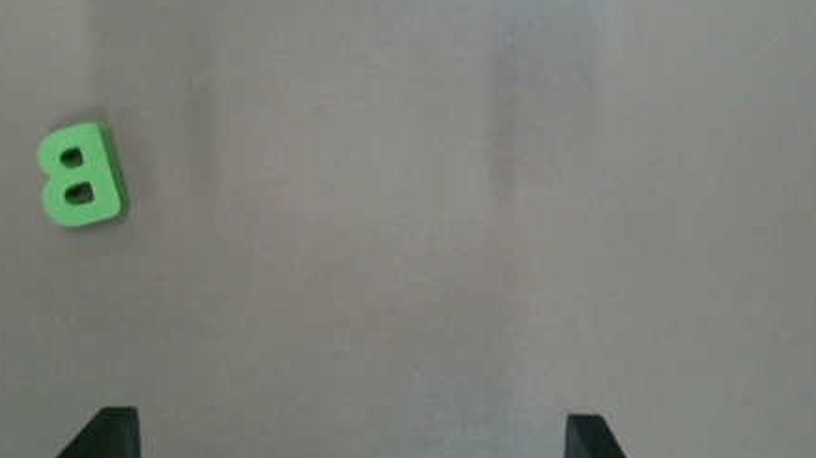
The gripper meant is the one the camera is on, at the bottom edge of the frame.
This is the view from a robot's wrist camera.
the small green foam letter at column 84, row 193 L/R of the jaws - left
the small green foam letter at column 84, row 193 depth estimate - 0.237 m
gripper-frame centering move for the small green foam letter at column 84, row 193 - left by 0.093 m, then up by 0.049 m
